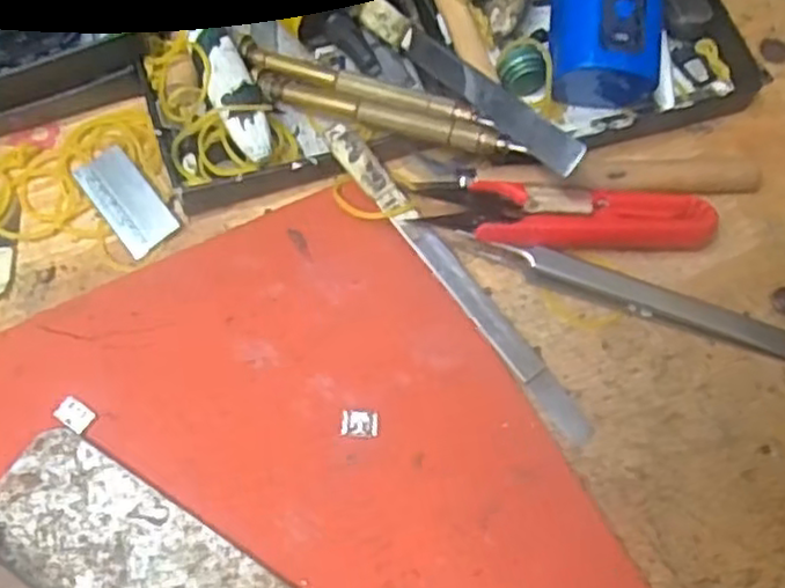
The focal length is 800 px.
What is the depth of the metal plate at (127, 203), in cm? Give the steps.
Edge pixels: (93, 158), (159, 244)
Actual span ~ 3.6 cm
Span in pixels = sqrt((159 - 93)**2 + (244 - 158)**2) = 108 px
Distance from the camera = focal length * actual span / span in pixels = 800 * 3.6 / 108 = 26.7 cm
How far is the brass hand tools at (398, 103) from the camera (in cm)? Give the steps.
Edge pixels: (248, 63), (527, 153)
Actual span ~ 9.9 cm
Span in pixels = sqrt((527 - 248)**2 + (153 - 63)**2) = 293 px
Distance from the camera = focal length * actual span / span in pixels = 800 * 9.9 / 293 = 27.0 cm
